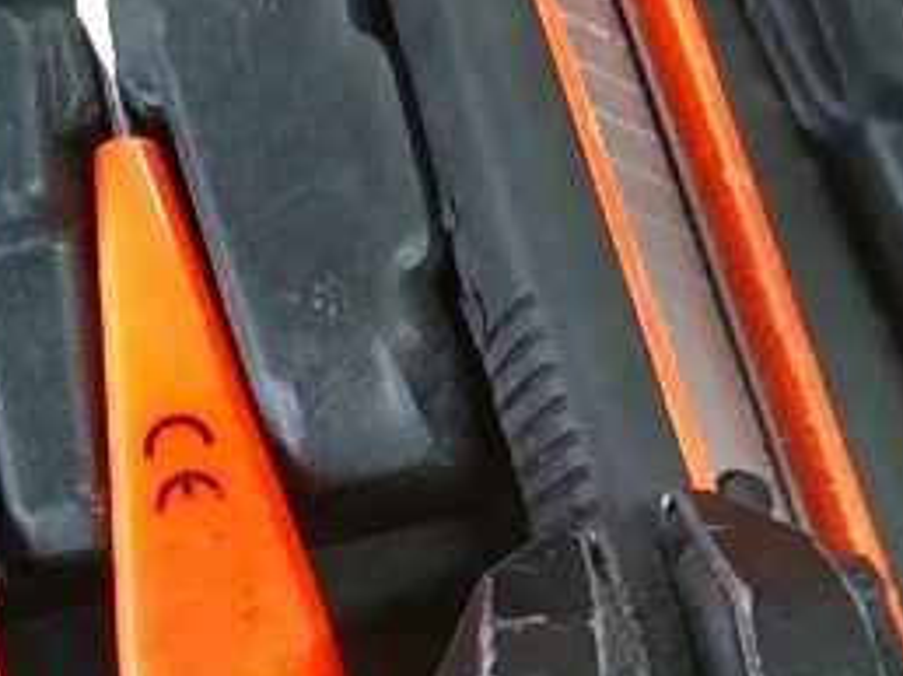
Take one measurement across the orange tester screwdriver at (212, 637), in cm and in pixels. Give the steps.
True size ~ 1.6 cm
Opposite edges: (120, 655), (327, 615)
Size in the image = sqrt((327 - 120)**2 + (655 - 615)**2) = 211 px
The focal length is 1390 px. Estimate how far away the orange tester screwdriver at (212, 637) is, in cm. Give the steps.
Distance = focal length * true size / size in the image = 1390 * 1.6 / 211 = 10.5 cm
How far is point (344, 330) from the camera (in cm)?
11.0
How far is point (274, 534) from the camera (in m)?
0.11
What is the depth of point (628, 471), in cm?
10.3
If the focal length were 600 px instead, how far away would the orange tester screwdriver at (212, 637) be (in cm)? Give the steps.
Distance = focal length * true size / size in the image = 600 * 1.6 / 211 = 4.5 cm
